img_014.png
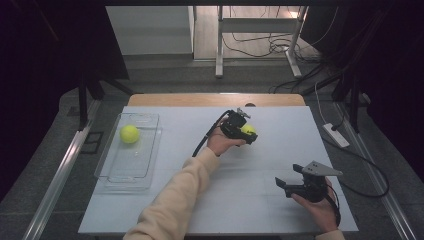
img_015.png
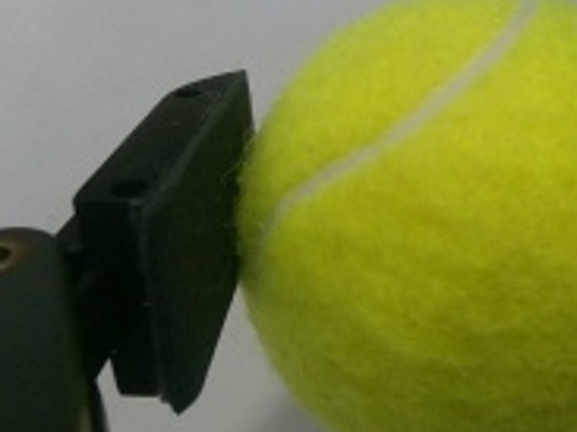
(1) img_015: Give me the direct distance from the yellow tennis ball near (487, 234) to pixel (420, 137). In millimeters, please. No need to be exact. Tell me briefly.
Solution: The distance is about 14 millimetres.
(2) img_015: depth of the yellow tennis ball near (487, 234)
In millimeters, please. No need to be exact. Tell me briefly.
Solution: Estimated at 75 millimetres.
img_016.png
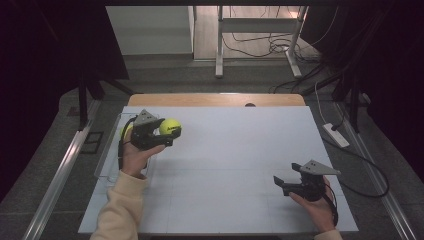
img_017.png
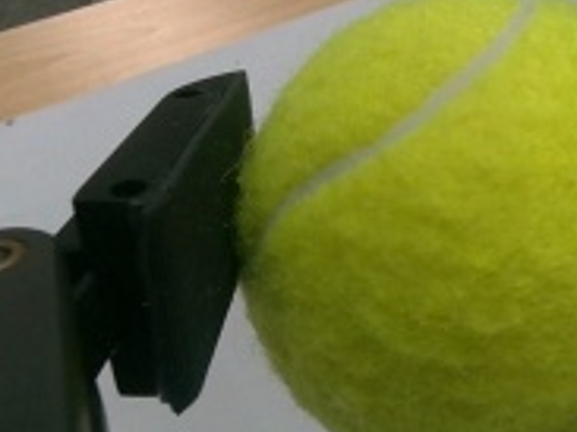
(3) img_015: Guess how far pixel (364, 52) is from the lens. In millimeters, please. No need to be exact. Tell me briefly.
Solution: Roughly 88 millimetres from the viewpoint.
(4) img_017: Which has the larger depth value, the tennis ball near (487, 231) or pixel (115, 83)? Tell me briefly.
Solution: Pixel (115, 83) sits farther back.
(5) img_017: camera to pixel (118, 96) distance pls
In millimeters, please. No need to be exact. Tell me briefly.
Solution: It's 360 millimetres away.
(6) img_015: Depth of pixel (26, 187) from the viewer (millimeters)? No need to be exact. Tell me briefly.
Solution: Approximately 187 millimetres.
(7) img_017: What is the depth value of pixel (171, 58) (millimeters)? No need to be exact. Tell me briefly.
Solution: Around 409 millimetres.
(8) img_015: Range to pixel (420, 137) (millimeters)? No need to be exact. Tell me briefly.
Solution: Close to 78 millimetres.
